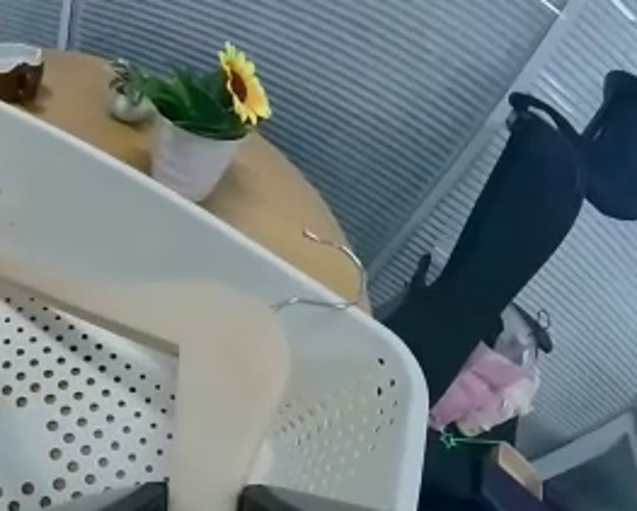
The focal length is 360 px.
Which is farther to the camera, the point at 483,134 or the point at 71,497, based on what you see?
the point at 483,134

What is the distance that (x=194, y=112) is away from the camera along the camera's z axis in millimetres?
343

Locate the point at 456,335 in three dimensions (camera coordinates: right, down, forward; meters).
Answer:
(0.197, 0.107, 0.516)

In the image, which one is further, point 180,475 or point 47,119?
point 47,119

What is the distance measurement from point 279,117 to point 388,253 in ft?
1.458

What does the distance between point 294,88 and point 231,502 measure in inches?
34.45

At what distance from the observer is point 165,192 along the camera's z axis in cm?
18.2

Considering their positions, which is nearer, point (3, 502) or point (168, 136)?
point (3, 502)

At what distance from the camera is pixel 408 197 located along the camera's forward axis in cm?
93.2

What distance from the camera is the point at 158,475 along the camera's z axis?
0.193 metres

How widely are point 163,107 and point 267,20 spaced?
562mm

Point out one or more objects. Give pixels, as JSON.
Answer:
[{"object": "wooden hanger", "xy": [209, 379]}]

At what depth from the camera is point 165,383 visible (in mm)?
242

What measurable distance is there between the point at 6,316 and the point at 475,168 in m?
0.906

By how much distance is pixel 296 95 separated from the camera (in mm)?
844

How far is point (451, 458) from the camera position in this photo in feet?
2.449

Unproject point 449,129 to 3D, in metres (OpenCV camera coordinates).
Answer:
(0.295, -0.279, 0.827)

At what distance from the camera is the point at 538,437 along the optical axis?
1.235 metres
